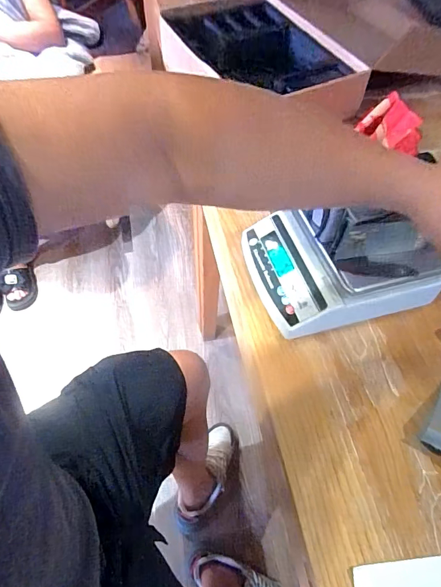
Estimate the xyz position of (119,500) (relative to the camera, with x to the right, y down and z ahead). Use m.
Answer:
(-0.145, 0.298, 0.511)

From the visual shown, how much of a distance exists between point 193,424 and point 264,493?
51.3 cm

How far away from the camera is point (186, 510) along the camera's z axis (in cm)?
90.6

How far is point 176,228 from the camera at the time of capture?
1.786 m

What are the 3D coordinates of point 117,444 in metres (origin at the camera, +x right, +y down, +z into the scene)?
(-0.156, 0.233, 0.555)

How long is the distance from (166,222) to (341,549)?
61.95 inches

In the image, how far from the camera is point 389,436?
45.0cm

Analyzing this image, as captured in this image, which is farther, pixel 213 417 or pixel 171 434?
pixel 213 417

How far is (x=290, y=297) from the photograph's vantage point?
532mm

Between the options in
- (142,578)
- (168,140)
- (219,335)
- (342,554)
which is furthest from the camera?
(219,335)

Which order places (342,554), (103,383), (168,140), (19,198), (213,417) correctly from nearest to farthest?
(19,198), (168,140), (342,554), (103,383), (213,417)

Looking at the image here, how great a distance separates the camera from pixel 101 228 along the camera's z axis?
1.625 metres

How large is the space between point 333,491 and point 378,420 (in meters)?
0.111

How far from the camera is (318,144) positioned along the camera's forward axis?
340 millimetres

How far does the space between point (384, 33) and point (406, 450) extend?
1.076 meters

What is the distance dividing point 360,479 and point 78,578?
0.317m

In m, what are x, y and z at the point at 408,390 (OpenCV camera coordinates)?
(0.249, 0.133, 0.492)

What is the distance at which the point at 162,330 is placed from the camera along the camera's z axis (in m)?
1.404

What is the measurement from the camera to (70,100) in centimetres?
26.1

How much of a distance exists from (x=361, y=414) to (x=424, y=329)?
0.568 feet

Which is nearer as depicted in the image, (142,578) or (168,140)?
(168,140)

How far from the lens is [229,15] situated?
928 mm
